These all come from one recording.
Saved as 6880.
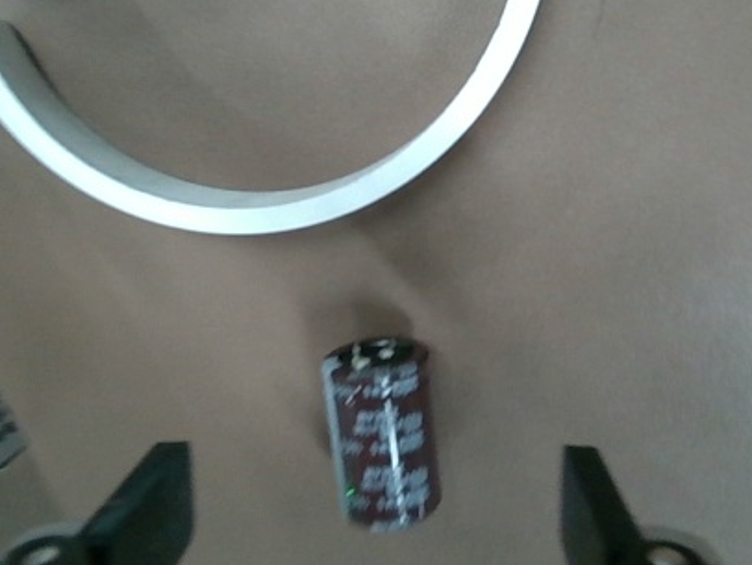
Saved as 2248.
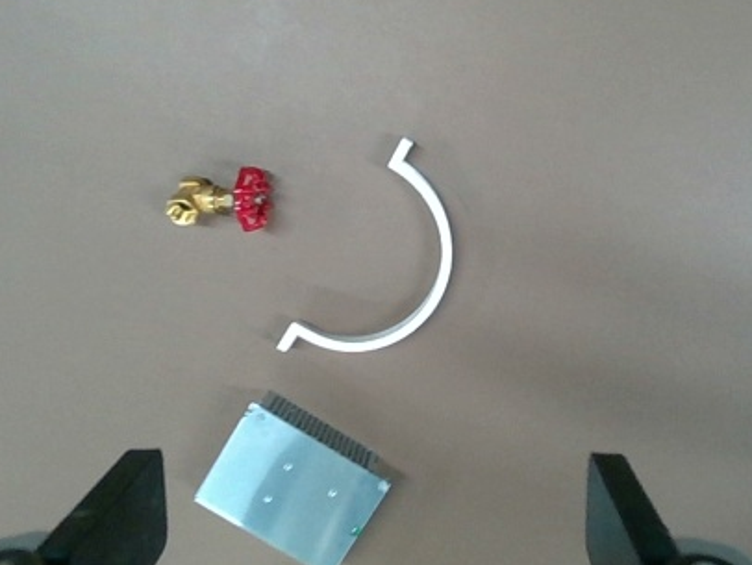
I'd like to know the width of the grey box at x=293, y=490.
About 131 mm.
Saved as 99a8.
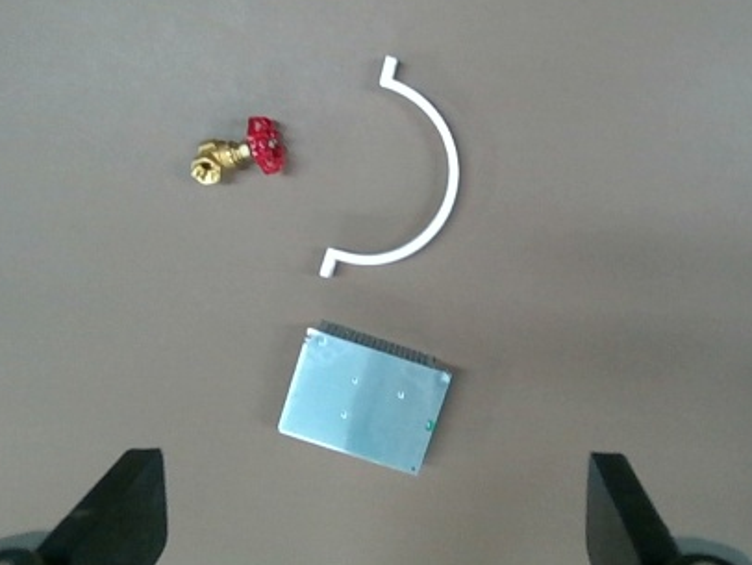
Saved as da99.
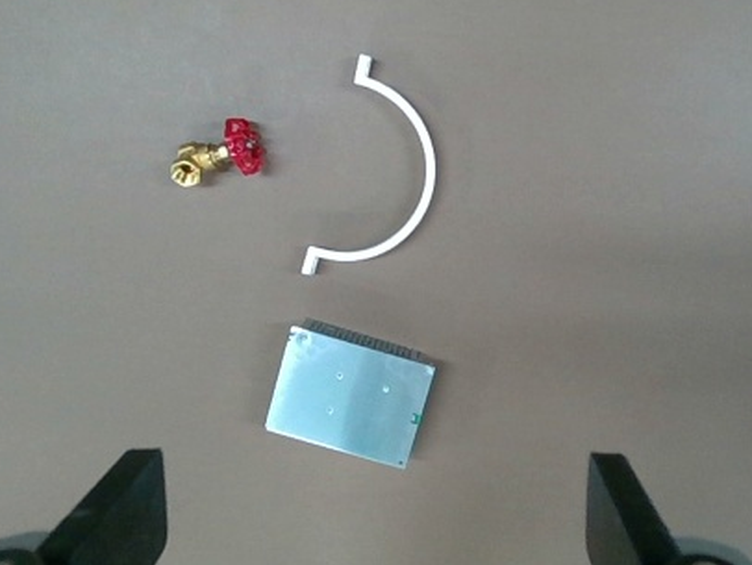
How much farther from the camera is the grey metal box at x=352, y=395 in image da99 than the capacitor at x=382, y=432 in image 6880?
437 mm.
